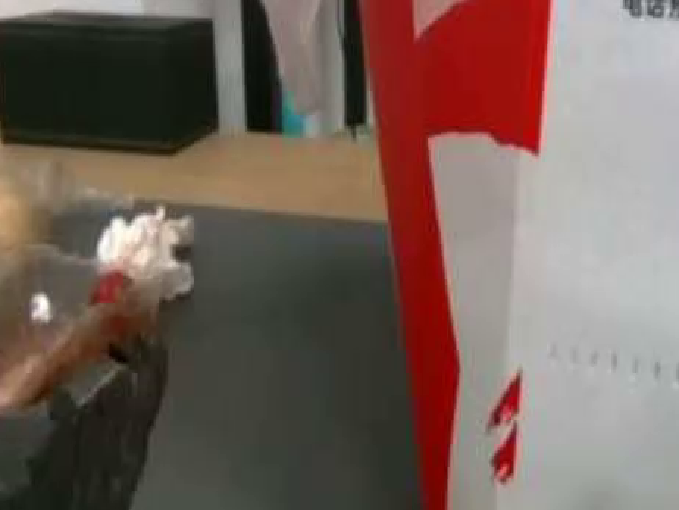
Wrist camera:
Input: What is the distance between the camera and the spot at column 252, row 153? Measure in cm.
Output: 77.5 centimetres.
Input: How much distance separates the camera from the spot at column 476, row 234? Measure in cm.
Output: 18.5 centimetres.
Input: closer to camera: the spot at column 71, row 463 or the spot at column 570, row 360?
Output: The spot at column 71, row 463.
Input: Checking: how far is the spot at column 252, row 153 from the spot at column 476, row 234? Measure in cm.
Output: 60.7 centimetres.
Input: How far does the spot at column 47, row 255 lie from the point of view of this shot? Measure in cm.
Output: 44.4 centimetres.
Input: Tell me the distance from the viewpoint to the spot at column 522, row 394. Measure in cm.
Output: 17.7 centimetres.
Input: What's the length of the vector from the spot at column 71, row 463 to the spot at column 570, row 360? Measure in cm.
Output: 11.9 centimetres.
